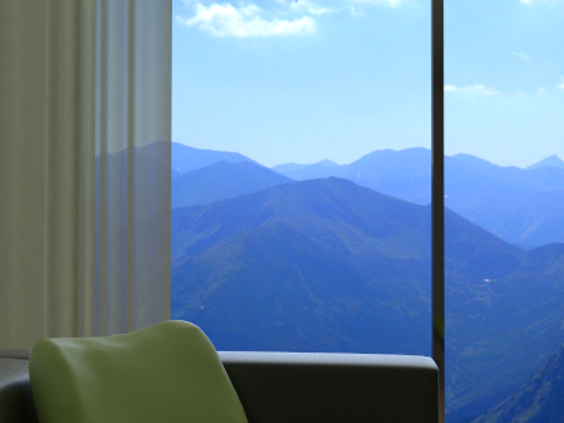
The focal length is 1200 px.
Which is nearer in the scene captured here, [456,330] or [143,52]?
[143,52]

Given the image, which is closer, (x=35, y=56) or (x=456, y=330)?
(x=35, y=56)

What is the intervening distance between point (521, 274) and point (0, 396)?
30.0 ft

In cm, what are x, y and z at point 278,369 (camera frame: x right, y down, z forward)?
(-1, 31, 240)

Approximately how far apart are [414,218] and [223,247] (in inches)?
68.3

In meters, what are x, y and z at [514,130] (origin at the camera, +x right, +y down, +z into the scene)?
(2.06, -0.72, 10.83)

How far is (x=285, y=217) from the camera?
10.9 meters

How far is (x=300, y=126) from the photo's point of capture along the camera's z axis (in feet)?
35.8

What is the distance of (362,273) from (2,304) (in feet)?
21.2

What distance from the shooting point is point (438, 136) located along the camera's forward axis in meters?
4.75

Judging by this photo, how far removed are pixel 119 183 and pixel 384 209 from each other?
21.1ft

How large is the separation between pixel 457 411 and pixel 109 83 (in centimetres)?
694

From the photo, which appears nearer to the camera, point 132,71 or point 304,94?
point 132,71

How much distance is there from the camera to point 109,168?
4.64 meters

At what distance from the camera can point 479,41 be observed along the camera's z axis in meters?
10.9

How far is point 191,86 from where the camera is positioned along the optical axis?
1080 cm

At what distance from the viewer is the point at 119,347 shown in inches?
88.9

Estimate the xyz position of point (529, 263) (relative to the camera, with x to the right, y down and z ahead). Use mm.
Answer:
(2176, 460, 10781)

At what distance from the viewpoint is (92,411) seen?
210 cm

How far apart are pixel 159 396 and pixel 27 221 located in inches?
102

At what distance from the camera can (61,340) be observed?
7.21ft
